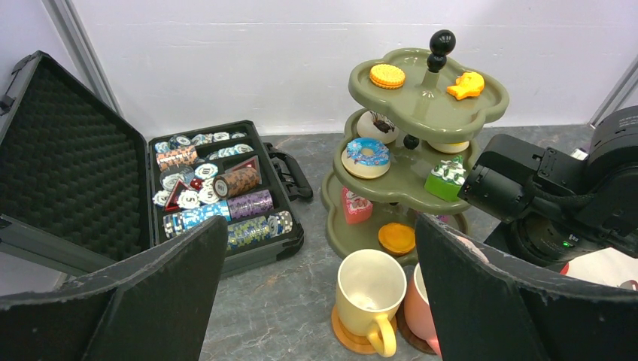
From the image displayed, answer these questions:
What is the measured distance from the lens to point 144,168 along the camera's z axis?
57.1 cm

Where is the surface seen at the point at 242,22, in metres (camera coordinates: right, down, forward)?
(-0.153, -0.300, 0.609)

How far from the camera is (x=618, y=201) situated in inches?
8.41

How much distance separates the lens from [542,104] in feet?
2.660

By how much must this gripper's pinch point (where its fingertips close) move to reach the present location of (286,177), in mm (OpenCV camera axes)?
(-71, -28, 482)

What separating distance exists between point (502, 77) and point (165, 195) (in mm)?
754

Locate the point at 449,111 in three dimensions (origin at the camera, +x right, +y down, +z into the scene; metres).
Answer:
(0.152, -0.085, 0.393)

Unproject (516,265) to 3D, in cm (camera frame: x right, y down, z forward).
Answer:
(5.2, 2.3, 8.7)

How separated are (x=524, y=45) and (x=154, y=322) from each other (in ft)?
2.788

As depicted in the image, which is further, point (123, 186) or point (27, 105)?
point (123, 186)

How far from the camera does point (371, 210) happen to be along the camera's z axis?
1.862ft

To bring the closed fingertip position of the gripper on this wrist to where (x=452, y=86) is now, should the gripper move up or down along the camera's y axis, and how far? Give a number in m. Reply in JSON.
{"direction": "up", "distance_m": 0.143}

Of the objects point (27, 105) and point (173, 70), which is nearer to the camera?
point (27, 105)

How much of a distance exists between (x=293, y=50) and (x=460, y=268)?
2.088ft

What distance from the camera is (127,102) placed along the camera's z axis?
69.2 cm

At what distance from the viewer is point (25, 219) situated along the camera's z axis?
322 millimetres

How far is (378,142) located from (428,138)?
0.122m

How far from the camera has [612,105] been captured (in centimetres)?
81.7

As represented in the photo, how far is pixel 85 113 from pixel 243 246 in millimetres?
342

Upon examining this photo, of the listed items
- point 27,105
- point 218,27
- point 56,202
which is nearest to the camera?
point 56,202

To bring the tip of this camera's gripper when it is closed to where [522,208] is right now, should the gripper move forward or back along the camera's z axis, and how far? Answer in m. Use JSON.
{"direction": "forward", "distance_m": 0.128}

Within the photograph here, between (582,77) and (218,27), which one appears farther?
(582,77)

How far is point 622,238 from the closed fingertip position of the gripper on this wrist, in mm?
239

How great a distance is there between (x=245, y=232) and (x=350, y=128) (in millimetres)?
231

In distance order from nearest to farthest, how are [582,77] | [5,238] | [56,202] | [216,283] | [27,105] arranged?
[216,283]
[5,238]
[56,202]
[27,105]
[582,77]

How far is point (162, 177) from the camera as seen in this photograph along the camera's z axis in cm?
55.6

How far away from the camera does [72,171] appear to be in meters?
0.427
